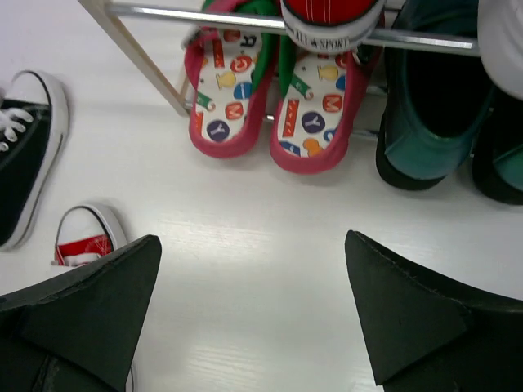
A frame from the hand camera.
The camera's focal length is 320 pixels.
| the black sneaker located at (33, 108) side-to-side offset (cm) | left by 30.2 |
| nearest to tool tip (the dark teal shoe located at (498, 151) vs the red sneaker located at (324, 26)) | red sneaker |
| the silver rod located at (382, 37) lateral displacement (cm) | right by 8.5 |
